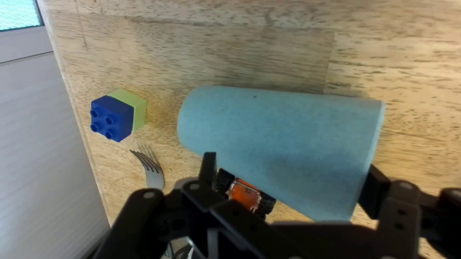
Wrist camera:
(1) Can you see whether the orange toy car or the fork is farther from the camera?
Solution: fork
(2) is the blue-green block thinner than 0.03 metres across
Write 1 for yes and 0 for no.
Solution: 0
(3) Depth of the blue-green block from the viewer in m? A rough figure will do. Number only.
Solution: 0.23
